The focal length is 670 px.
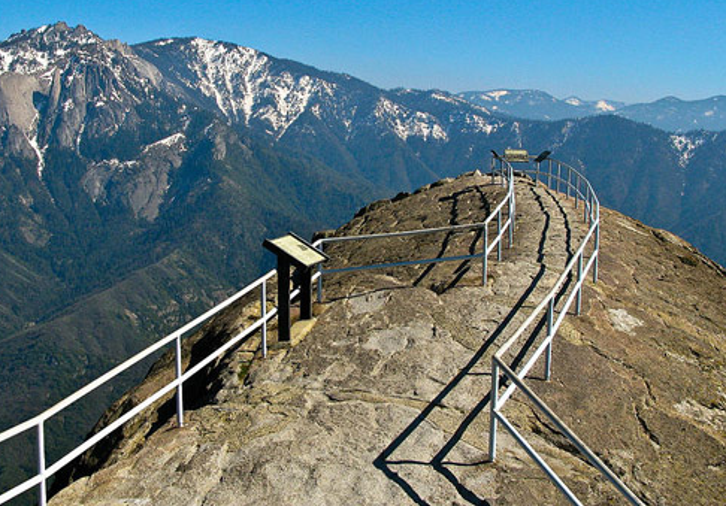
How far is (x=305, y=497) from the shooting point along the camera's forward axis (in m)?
7.96

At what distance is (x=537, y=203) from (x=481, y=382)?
17.1 meters

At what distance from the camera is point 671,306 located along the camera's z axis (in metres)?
16.5

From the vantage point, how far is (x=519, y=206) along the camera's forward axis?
2582 centimetres

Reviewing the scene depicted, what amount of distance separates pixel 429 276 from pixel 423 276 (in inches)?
5.8

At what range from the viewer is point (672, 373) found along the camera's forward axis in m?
12.2

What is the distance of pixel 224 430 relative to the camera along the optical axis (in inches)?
383

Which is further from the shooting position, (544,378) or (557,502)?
(544,378)

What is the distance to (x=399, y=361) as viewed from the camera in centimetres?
1174

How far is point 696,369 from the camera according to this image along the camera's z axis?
12666 millimetres

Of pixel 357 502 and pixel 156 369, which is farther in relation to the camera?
pixel 156 369

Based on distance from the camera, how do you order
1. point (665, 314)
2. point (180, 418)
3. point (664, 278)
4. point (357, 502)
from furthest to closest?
point (664, 278) > point (665, 314) > point (180, 418) > point (357, 502)

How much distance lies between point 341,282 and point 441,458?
8.57 m

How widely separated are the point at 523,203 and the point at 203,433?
1939cm

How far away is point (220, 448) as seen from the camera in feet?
30.2

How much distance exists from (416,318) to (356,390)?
10.2 feet

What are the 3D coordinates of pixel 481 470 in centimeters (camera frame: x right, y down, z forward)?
(146, 270, 859)

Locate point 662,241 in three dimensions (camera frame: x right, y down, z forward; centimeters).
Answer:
(1060, -44, 2462)

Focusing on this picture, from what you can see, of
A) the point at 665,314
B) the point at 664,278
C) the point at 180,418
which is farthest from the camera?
the point at 664,278

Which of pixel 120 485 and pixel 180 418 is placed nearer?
pixel 120 485

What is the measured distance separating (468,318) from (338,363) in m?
3.21

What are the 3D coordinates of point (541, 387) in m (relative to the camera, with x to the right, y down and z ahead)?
(2.77, 2.09, 10.78)

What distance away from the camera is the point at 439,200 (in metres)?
27.7
